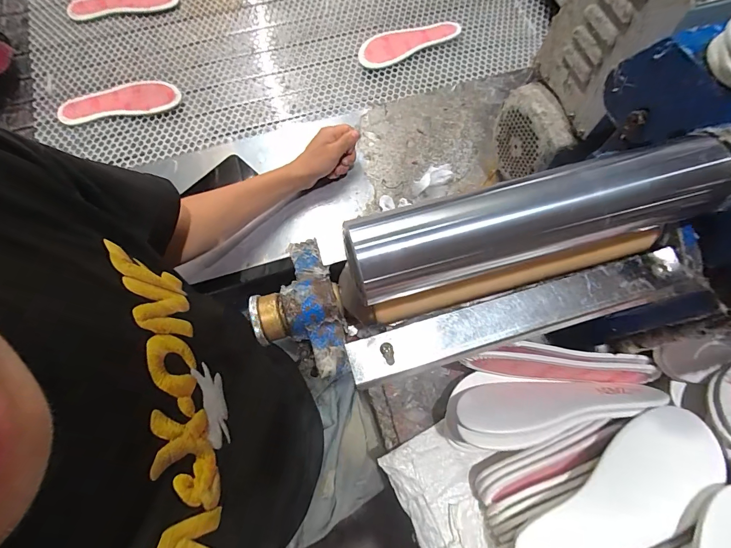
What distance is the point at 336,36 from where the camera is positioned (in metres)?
0.794

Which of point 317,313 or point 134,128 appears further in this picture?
point 134,128

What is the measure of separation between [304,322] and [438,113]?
0.564 metres

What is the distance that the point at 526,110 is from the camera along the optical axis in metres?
0.487

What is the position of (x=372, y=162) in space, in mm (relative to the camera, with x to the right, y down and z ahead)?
(12, -201, 649)

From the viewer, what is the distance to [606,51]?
0.385m

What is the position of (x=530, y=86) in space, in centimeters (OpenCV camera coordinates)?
(23.0, -26.1, 49.9)

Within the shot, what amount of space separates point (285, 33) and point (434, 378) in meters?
0.792

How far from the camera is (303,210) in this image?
0.614m

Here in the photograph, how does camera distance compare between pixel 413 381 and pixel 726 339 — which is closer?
pixel 726 339

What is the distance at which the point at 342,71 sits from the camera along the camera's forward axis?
76.8cm

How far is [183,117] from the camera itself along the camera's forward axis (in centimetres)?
71.9

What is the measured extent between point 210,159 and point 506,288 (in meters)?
0.592

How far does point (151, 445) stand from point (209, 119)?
68.1 centimetres

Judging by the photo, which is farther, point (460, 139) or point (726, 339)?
point (460, 139)

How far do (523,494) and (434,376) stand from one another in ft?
0.539

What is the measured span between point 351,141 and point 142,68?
0.529 metres

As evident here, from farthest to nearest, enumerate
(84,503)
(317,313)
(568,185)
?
(317,313), (568,185), (84,503)

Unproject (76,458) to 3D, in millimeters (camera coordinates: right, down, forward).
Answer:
(-144, 92, 178)

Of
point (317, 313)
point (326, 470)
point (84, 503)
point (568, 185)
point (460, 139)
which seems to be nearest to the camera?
point (84, 503)

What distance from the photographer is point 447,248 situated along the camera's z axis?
218 millimetres

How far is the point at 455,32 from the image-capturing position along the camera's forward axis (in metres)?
0.777

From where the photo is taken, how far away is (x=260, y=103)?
73.6 centimetres
